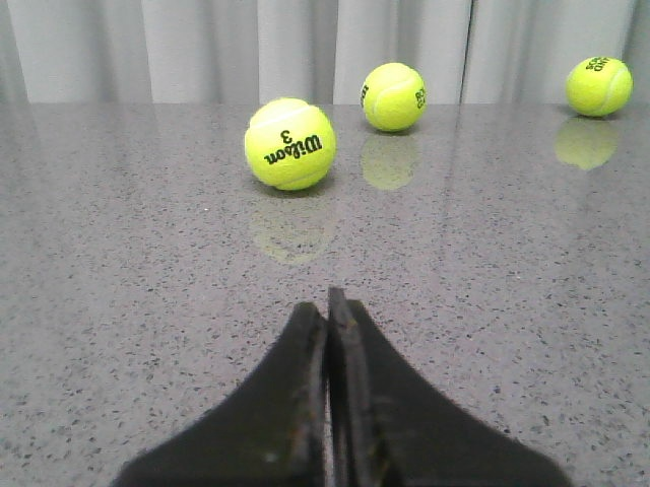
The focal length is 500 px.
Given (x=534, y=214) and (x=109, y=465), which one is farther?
(x=534, y=214)

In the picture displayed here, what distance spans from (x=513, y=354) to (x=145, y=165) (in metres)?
0.355

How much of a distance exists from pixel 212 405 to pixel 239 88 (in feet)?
1.727

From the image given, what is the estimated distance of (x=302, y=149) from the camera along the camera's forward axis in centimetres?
36.1

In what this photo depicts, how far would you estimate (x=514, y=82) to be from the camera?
0.660 m

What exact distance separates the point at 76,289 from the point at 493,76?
1.820 feet

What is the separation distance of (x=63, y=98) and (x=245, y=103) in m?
0.238

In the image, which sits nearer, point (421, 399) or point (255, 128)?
point (421, 399)

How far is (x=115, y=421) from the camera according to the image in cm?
19.3

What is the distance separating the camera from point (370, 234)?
12.95 inches

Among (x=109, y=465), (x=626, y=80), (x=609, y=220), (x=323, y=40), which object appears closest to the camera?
(x=109, y=465)

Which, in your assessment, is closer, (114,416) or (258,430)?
(258,430)

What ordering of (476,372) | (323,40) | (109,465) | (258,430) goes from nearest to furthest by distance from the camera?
(258,430) → (109,465) → (476,372) → (323,40)

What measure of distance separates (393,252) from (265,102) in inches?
16.06

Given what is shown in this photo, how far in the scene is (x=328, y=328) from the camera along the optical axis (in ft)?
0.381

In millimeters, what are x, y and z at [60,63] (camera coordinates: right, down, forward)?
(-337, -200, 638)

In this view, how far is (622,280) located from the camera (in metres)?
0.276

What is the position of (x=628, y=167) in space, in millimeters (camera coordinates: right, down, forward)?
(261, -46, 434)

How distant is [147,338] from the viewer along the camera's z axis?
0.776ft

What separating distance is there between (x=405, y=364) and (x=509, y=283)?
20.5cm

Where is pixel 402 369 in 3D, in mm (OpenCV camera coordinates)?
(13, 26, 87)

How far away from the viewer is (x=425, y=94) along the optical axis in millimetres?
522

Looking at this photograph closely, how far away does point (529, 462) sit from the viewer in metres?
0.060
